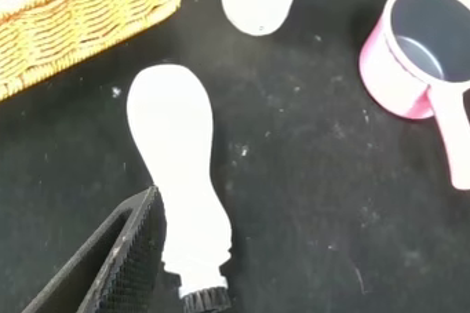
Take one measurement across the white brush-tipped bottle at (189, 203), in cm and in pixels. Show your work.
Physical size ≈ 14.7 cm
Edges: (159, 65), (213, 311)
Apparent size = √((213 - 159)² + (311 - 65)²) = 252 px
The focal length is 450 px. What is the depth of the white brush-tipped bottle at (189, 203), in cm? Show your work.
Distance = focal length × physical size / apparent size = 450 × 14.7 / 252 = 26.2 cm
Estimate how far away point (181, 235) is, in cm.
24.4
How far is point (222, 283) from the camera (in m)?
0.242
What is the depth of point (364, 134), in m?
0.330
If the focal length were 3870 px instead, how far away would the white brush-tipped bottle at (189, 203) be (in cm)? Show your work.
Distance = focal length × physical size / apparent size = 3870 × 14.7 / 252 = 225.8 cm
